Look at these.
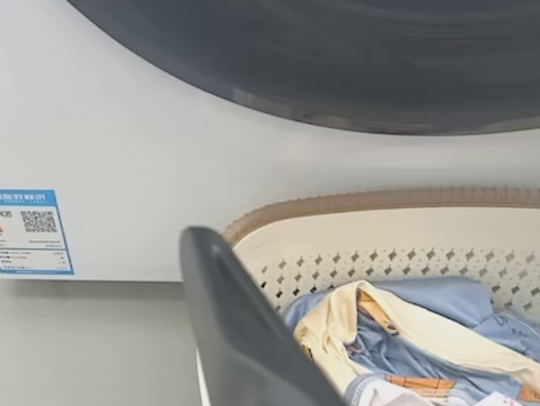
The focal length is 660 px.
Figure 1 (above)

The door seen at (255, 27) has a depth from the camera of 31.7 cm.
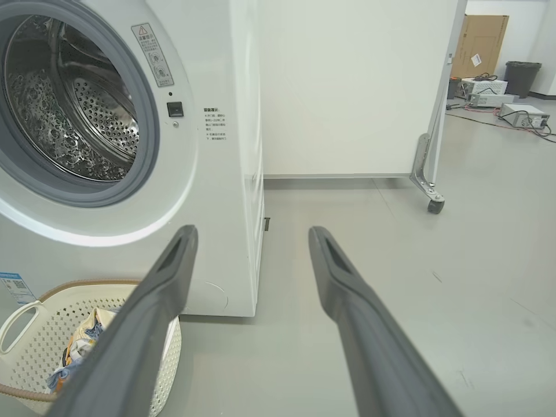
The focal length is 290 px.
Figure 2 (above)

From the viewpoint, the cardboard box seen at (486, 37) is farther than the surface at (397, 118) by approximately 147.3 cm.
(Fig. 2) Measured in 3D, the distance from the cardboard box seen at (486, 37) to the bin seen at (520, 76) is 42.9 cm.
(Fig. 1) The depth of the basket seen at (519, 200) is 44.0 cm.
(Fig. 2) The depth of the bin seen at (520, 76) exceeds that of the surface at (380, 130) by 148.1 cm.
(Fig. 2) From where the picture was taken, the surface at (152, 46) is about 33.7 cm away.
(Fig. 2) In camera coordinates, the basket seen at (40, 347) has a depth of 45.6 cm.
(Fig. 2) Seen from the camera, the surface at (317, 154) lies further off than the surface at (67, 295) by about 55.1 cm.
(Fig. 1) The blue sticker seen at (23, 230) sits 44.0 cm from the camera.
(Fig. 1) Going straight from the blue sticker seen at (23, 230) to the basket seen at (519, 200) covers 30.2 cm.
